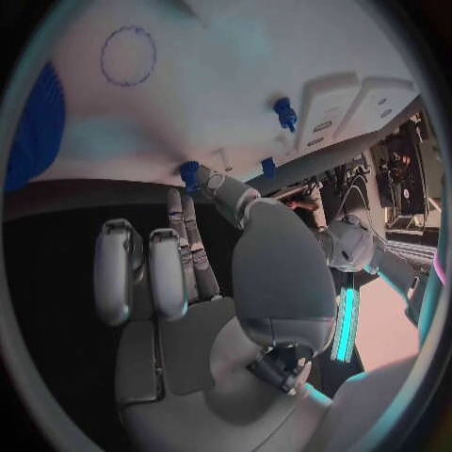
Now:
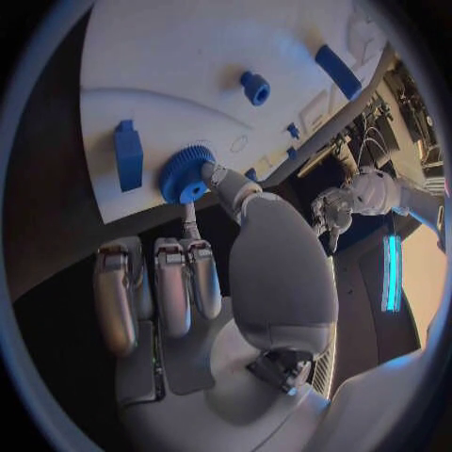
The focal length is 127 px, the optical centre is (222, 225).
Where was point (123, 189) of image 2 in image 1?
moved
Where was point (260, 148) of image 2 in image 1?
[210, 117]
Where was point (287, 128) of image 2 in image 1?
[276, 105]
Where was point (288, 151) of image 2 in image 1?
[263, 163]
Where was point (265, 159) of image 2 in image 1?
[222, 156]
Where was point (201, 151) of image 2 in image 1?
moved
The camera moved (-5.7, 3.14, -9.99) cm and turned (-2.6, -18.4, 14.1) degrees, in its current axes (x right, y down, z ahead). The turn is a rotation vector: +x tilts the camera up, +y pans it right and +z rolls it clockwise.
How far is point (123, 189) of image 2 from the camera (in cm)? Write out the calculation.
In image 1: it moved, so can't triangulate
Estimated depth ≈ 5.4 cm
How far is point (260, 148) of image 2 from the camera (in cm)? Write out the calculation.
In image 1: (210, 117)
Lens distortion: too large to triangulate
Estimated depth ≈ 17.5 cm
